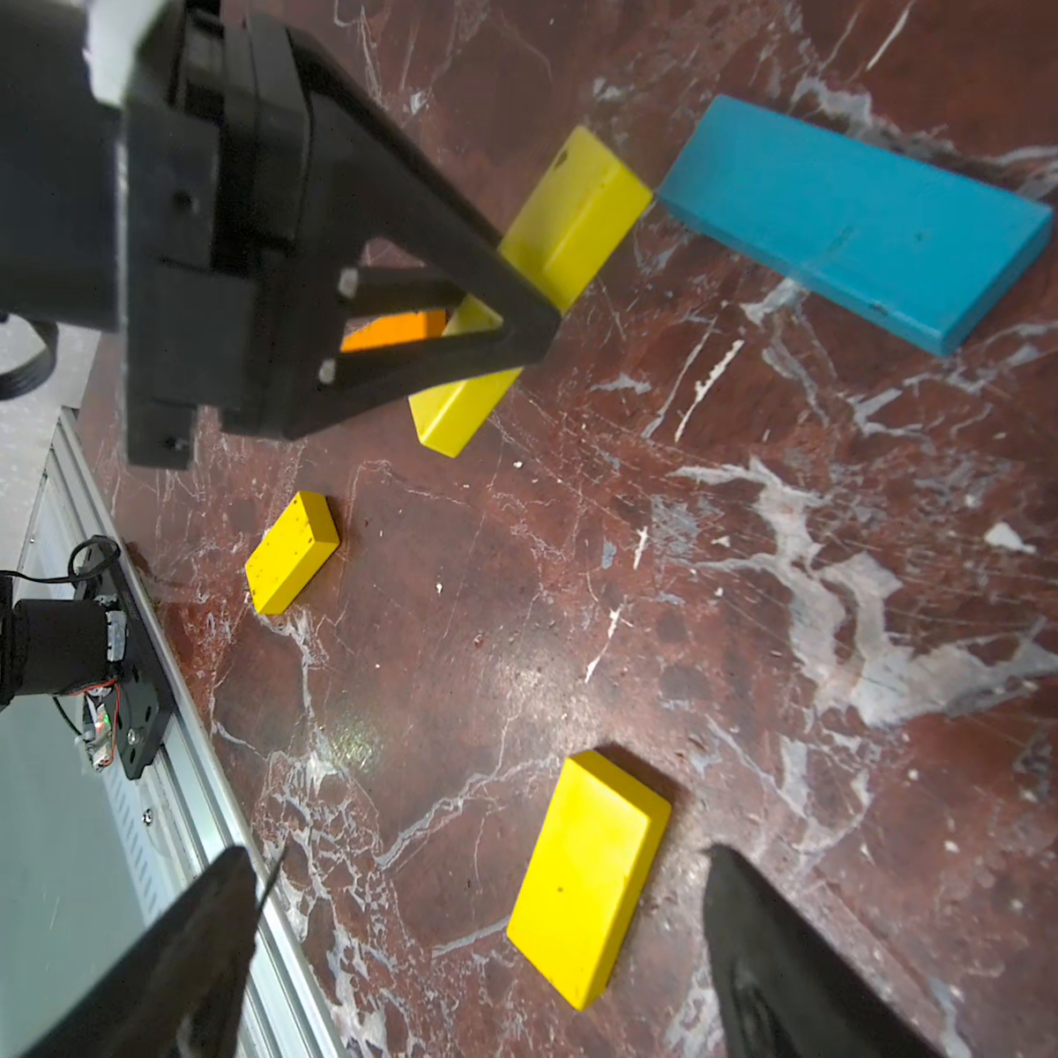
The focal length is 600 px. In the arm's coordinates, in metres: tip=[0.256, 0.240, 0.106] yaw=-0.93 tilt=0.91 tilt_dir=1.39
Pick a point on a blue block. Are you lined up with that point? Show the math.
Blue block: at (913, 244)
Spot straight below the gripper: (708, 768)
Gap right in the picture ≈ 0.059 m
Gap up in the picture ≈ 0.118 m
Picture right, in the arm's axes = (cos(yaw), sin(yaw)) = (cos(-0.93), sin(-0.93)) = (0.598, -0.802)
Picture up, in the arm's axes = (-sin(yaw), cos(yaw)) = (0.802, 0.598)
Move = gap right × picture right + gap up × picture up = 0.059 × (0.598, -0.802) + 0.118 × (0.802, 0.598) = (0.130, 0.023) m
Target = tip + move = (0.256, 0.240) + (0.130, 0.023) = (0.386, 0.263) m
Distance to move = √(0.130² + 0.023²) = 0.132 m
Lined up (within 0.02 m)? 0.132 ≥ 0.02, so no
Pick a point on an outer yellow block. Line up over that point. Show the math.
Outer yellow block: at (296, 545)
Spot straight below the gripper: (708, 768)
Gap right in the picture ≈ -0.189 m
Gap up in the picture ≈ 0.074 m
Picture right, in the arm's axes = (cos(yaw), sin(yaw)) = (cos(-0.93), sin(-0.93)) = (0.598, -0.802)
Picture up, in the arm's axes = (-sin(yaw), cos(yaw)) = (0.802, 0.598)
Move = gap right × picture right + gap up × picture up = -0.189 × (0.598, -0.802) + 0.074 × (0.802, 0.598) = (-0.054, 0.196) m
Target = tip + move = (0.256, 0.240) + (-0.054, 0.196) = (0.202, 0.436) m
Distance to move = √((-0.054)² + 0.196²) = 0.203 m
Lined up before the move (within 0.02 m)? 0.203 ≥ 0.02, so no
